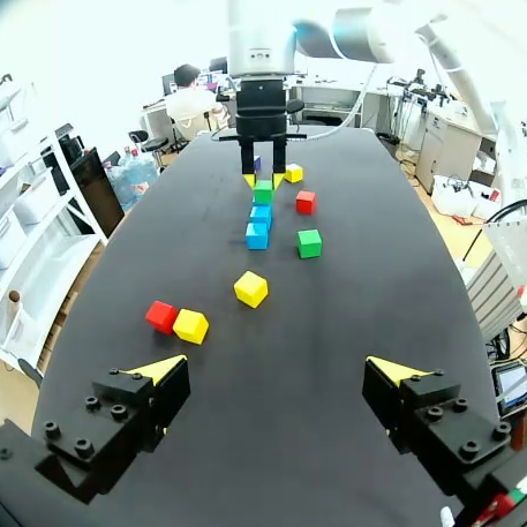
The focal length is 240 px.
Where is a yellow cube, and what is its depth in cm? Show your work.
Pixel: (249, 288)
Edges: (237, 280), (264, 296)
Apparent size = √((264 − 237)² + (296 − 280)²) = 31 px
Actual size ≈ 4.0 cm
Depth = focal length × actual size / apparent size = 240 × 4.0 / 31 = 31.0 cm
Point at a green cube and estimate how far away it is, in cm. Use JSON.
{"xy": [308, 238], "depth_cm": 35.9}
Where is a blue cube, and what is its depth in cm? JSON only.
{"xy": [257, 234], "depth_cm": 37.0}
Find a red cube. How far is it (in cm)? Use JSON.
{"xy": [163, 315], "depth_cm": 28.4}
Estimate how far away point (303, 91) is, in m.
2.349
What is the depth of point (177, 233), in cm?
42.8
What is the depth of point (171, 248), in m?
0.403
